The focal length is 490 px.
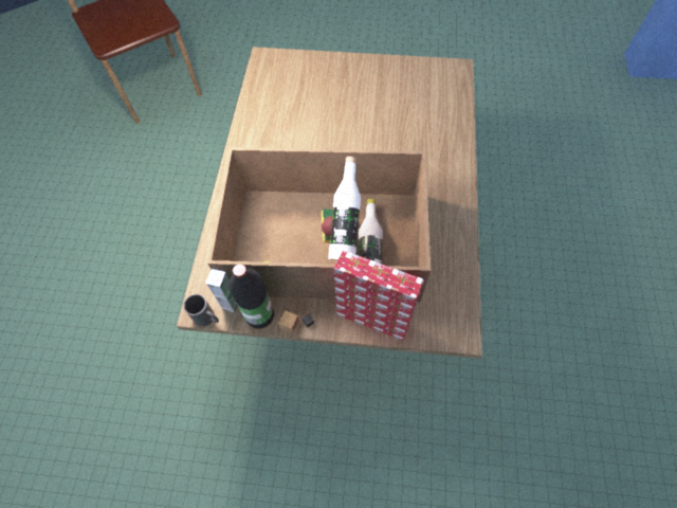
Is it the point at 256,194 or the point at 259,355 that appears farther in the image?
the point at 259,355

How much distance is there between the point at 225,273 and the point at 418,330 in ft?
1.91

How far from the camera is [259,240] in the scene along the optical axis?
1.61m

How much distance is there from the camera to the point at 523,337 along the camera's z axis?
6.962ft

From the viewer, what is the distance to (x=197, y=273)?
61.39 inches

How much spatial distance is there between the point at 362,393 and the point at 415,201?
2.807ft

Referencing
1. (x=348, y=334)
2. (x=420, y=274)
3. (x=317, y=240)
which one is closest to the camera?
(x=420, y=274)

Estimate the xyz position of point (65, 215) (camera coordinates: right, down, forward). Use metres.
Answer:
(-1.374, -0.194, 2.469)

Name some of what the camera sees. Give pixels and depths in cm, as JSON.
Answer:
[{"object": "mug", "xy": [197, 306], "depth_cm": 148.4}, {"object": "box", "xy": [374, 294], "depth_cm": 123.3}, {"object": "bottle", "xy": [345, 214], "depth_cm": 138.8}]

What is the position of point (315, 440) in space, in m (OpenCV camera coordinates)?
(-0.090, 0.738, 1.943)

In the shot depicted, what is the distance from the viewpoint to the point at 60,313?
2.22 metres

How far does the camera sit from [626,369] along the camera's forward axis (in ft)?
6.71

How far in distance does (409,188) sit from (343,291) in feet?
1.71

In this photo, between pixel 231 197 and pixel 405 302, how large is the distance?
25.89 inches

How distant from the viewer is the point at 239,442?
1946 mm

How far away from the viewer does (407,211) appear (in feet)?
5.41

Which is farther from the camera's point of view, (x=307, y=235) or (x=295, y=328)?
(x=307, y=235)

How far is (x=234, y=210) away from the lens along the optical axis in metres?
1.56
